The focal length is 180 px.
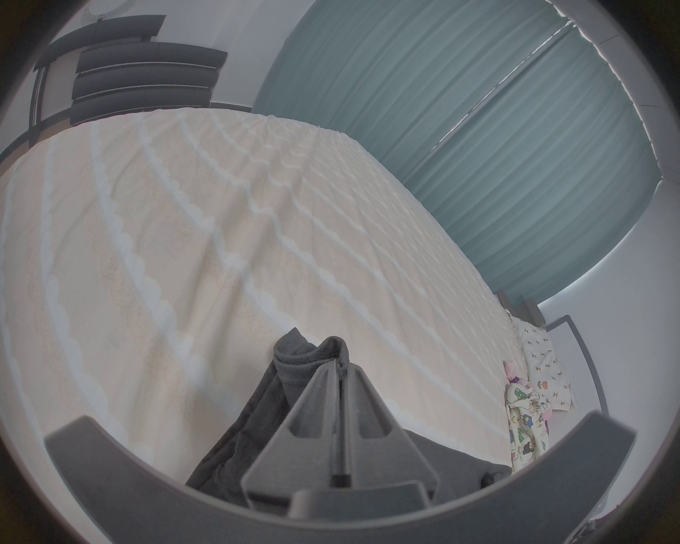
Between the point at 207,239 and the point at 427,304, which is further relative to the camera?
the point at 427,304

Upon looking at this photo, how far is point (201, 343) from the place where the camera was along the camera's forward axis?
0.10 metres

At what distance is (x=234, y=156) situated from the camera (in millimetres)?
243

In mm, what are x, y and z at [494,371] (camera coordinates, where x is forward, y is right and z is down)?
(387, 446, 285)

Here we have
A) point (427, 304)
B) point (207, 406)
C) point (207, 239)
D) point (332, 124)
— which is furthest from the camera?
point (332, 124)

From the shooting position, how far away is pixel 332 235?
0.27 metres

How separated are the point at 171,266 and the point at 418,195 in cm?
148.6

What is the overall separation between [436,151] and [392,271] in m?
1.27

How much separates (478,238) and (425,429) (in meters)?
1.51

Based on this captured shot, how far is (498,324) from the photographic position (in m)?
0.68

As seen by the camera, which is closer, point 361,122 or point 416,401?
point 416,401

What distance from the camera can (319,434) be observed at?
0.157 feet

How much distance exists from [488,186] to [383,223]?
1.23 metres

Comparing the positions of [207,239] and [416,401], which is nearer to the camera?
[207,239]

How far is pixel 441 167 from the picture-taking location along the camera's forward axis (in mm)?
1096

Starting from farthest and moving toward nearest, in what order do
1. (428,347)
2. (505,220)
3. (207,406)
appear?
(505,220) > (428,347) > (207,406)

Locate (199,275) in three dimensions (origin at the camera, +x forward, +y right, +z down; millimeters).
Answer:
(126, -112, 3)

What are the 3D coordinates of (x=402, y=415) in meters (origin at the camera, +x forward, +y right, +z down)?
(0.166, 0.071, 0.159)

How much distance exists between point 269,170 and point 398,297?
29.3 centimetres

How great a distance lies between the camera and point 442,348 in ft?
0.93

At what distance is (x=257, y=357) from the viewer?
0.411ft

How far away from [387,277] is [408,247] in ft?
0.58

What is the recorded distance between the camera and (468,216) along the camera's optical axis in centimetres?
117.6
